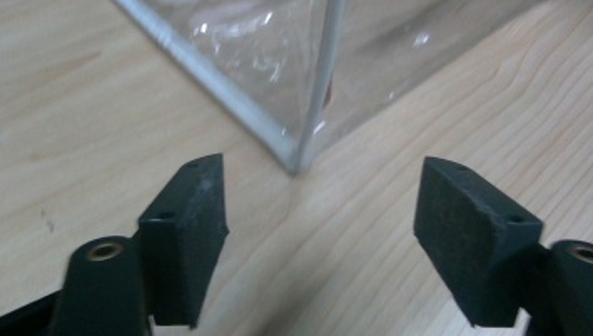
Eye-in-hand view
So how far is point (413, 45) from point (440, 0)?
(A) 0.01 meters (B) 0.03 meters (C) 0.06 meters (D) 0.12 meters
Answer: C
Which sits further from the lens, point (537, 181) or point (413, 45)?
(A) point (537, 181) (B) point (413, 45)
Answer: B
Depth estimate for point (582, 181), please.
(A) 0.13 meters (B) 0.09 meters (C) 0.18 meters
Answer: C
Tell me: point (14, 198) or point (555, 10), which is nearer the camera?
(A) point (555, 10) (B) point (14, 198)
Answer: B
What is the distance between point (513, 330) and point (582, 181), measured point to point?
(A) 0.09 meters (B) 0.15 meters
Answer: A
